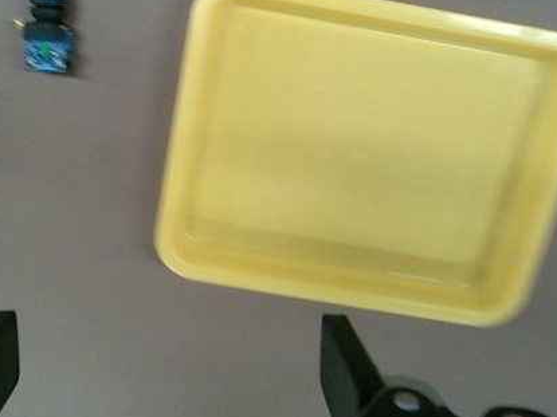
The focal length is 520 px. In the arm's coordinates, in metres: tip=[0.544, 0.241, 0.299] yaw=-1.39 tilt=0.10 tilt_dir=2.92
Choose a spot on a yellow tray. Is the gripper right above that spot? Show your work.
Yellow tray: at (372, 153)
Spot straight below the gripper: (207, 135)
Gap right in the picture ≈ 0.147 m
Gap up in the picture ≈ -0.018 m
Picture right, in the arm's axes = (cos(yaw), sin(yaw)) = (cos(-1.39), sin(-1.39)) = (0.180, -0.984)
Picture up, in the arm's axes = (-sin(yaw), cos(yaw)) = (0.984, 0.180)
Move = gap right × picture right + gap up × picture up = 0.147 × (0.180, -0.984) + (-0.018) × (0.984, 0.180) = (0.009, -0.148) m
Goal = tip + move = (0.544, 0.241) + (0.009, -0.148) = (0.553, 0.093) m
Distance to move = √(0.009² + (-0.148)²) = 0.148 m
Lined up (within 0.02 m)? 0.148 ≥ 0.02, so no
